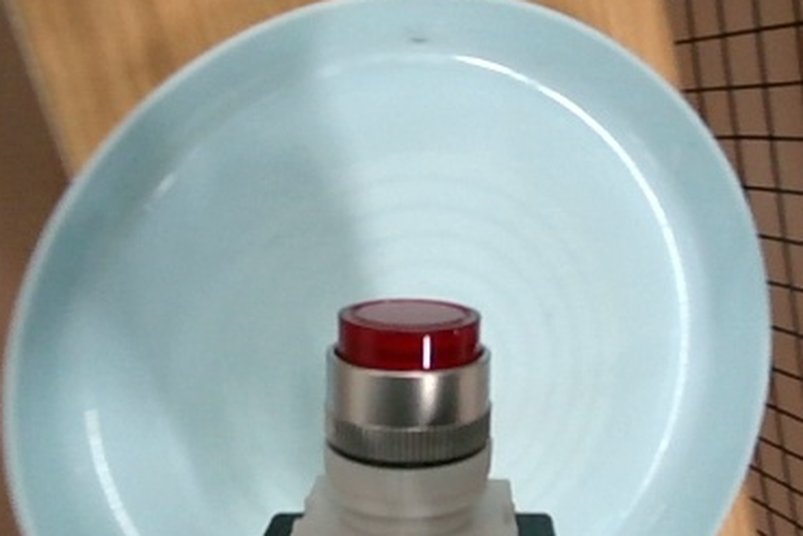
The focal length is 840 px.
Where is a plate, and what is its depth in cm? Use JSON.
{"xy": [463, 146], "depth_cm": 20.3}
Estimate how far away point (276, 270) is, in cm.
19.4
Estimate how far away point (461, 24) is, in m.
0.188
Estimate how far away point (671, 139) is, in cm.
21.0
